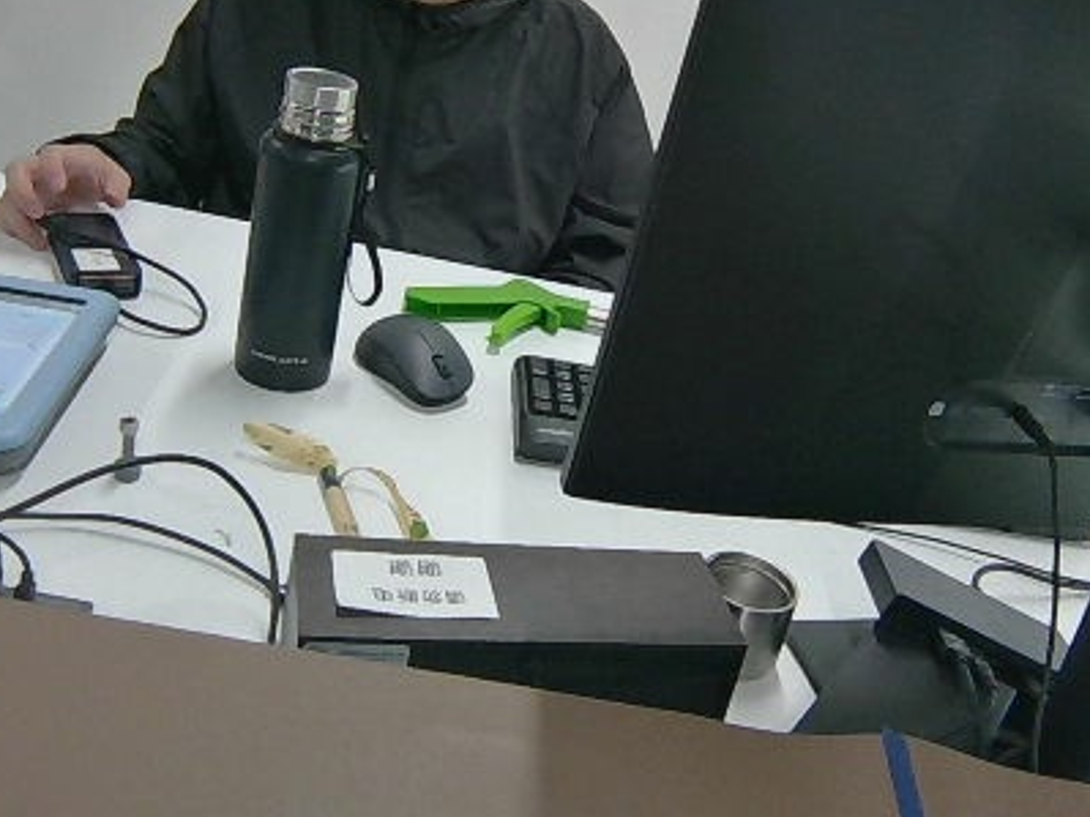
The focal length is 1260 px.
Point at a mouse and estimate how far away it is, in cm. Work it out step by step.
Position in the image: (405, 353)
Edges: (375, 323), (462, 393)
Size in pixels = sqrt((462 - 375)^2 + (393 - 323)^2) = 112 px
Actual size ≈ 8.9 cm
Depth = focal length * actual size / size in pixels = 1260 * 8.9 / 112 = 100.1 cm
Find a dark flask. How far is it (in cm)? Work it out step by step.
Position in the image: (310, 157)
Edges: (282, 390), (324, 70)
Size in pixels = sqrt((324 - 282)^2 + (390 - 70)^2) = 323 px
Actual size ≈ 23.0 cm
Depth = focal length * actual size / size in pixels = 1260 * 23.0 / 323 = 89.7 cm
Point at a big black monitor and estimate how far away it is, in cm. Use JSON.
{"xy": [971, 102], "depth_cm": 54.7}
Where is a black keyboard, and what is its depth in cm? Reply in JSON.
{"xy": [553, 386], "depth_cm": 96.4}
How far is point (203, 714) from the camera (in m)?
0.476
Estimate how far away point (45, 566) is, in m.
0.688
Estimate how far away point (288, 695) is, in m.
0.494
